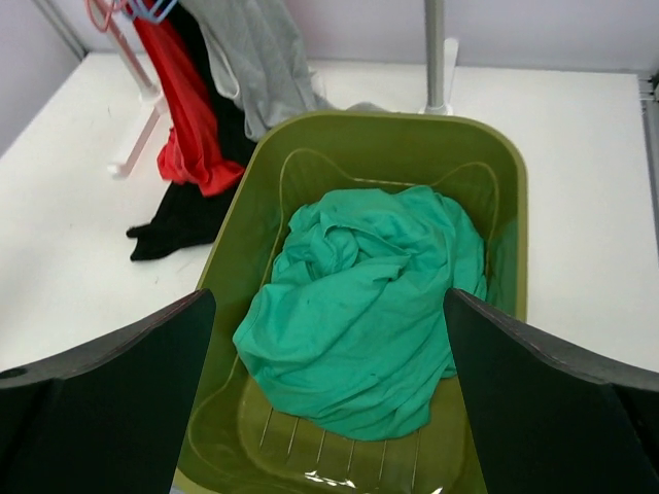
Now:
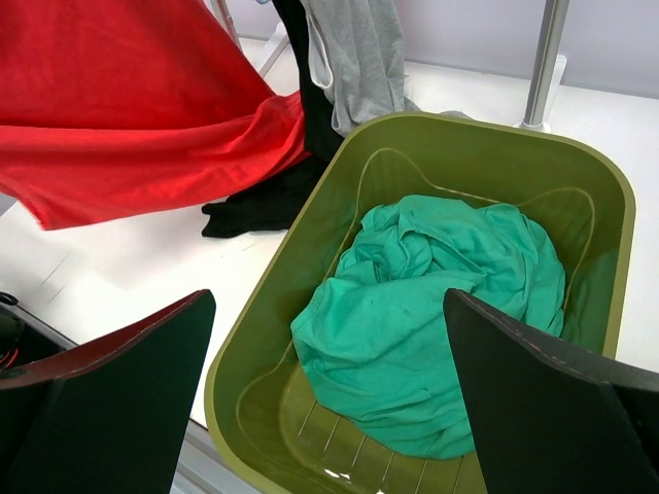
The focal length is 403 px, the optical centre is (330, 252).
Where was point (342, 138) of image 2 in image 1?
[255, 144]
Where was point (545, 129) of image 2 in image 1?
[447, 110]
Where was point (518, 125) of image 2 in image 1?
[423, 109]
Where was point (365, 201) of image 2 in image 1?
[289, 203]
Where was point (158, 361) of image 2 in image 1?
on the gripper
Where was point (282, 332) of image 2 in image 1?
[226, 348]
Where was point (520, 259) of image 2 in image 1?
[439, 236]
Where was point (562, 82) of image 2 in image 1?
[457, 64]
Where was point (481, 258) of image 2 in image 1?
[403, 241]
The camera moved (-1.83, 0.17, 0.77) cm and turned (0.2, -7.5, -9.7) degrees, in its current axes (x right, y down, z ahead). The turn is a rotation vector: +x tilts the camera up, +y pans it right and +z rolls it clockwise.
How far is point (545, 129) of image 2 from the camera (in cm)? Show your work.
In image 1: (447, 110)
Lens distortion: small
Without the rotation = (447, 110) rotated by (-0.2, 7.5, 9.7) degrees = (530, 132)
Parallax in x = 530 − 545 = -15 px
Pixels from centre = 530 − 330 = 200 px
Depth = (focal length × move right − pixels from centre × move ahead) / parallax = (403 × (-1.83) − 200 × 0.77) / (-15) = (-737.49 − 154) / (-15) = -891.49 / (-15) = 59.4 cm
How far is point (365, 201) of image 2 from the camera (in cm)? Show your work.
In image 1: (289, 203)
Lens distortion: small
Without the rotation = (289, 203) rotated by (-0.2, 7.5, 9.7) degrees = (350, 203)
Parallax in x = 350 − 365 = -15 px
Pixels from centre = 350 − 330 = 20 px
Depth = (focal length × move right − pixels from centre × move ahead) / parallax = (403 × (-1.83) − 20 × 0.77) / (-15) = (-737.49 − 15.4) / (-15) = -752.89 / (-15) = 50.2 cm
